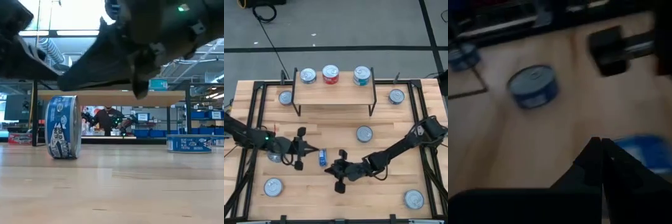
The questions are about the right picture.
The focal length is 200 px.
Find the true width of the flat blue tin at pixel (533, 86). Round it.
Approx. 8 centimetres
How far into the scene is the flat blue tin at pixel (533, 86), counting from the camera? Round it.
Approx. 33 centimetres
